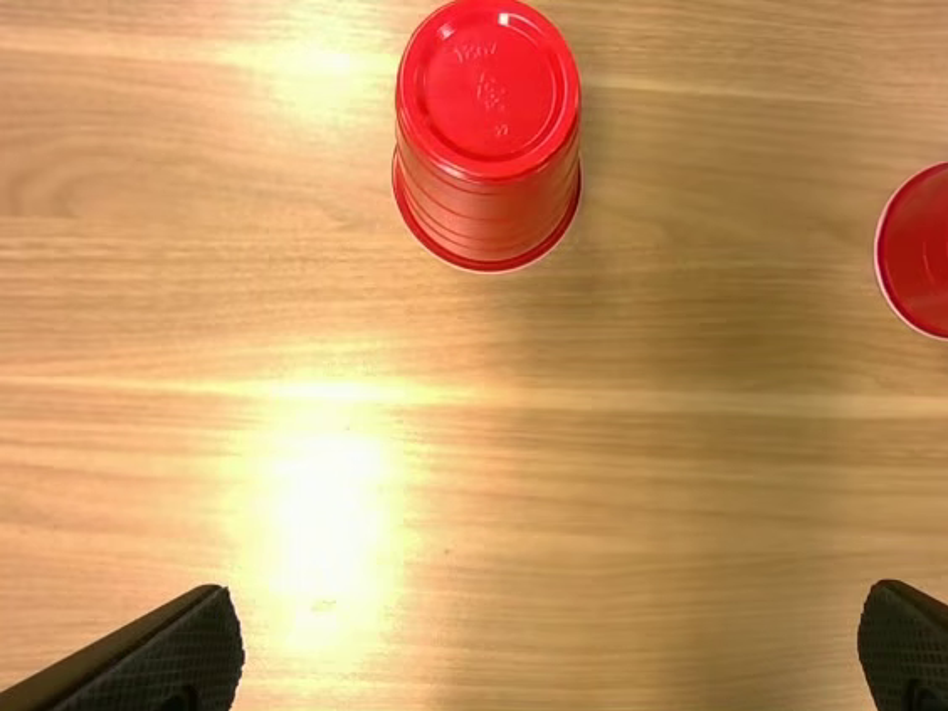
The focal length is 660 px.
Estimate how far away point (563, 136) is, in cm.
22.7
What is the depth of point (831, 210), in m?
0.351
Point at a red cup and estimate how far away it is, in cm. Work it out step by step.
Position in the image: (488, 177)
Opposite edges: (397, 136), (579, 136)
Apparent size = 579 - 397 = 182 px
Real size ~ 6.4 cm
Depth = focal length * real size / apparent size = 660 * 6.4 / 182 = 23.2 cm
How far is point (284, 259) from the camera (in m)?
0.326
